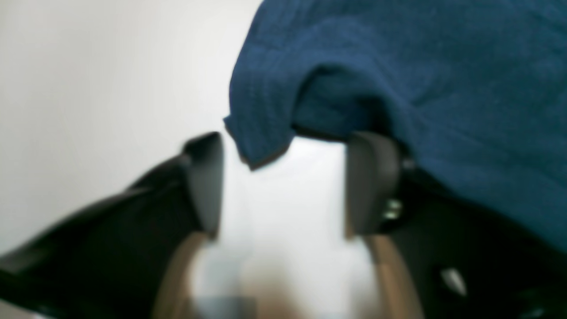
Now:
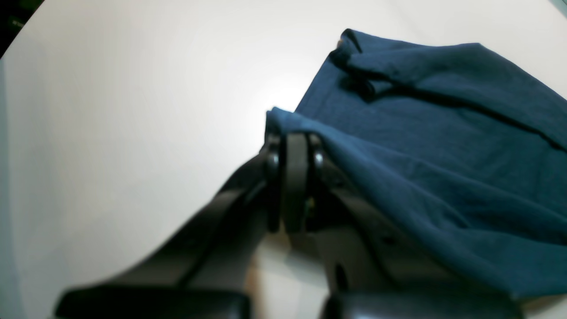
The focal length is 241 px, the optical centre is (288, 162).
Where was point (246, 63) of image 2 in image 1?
[143, 81]
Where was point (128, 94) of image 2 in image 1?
out of view
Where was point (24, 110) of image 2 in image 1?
out of view
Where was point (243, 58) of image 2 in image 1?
[137, 71]
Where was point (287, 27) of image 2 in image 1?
out of view
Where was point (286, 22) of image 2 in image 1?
out of view
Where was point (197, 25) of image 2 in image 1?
[59, 17]
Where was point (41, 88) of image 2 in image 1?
out of view
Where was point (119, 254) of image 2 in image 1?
out of view
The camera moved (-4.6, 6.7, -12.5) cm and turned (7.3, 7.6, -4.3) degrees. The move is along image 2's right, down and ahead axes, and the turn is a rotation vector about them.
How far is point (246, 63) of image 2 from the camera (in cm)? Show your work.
In image 1: (143, 81)
Lens distortion: small
With the camera's turn undone = (143, 81) rotated by (-7.3, -7.6, 4.3) degrees = (108, 96)
Shift in x = 108 - 246 = -138 px
Pixels from centre = 108 - 288 = -180 px
Depth = (focal length * move right - pixels from centre * move ahead) / shift = (241 * (-4.6) - (-180) * (-12.5)) / (-138) = (-1108.6 - 2250) / (-138) = -3358.6 / (-138) = 24.3 cm
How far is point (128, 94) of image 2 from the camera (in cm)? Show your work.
In image 1: out of view, so can't triangulate
Depth by eye ≈ 21.9 cm
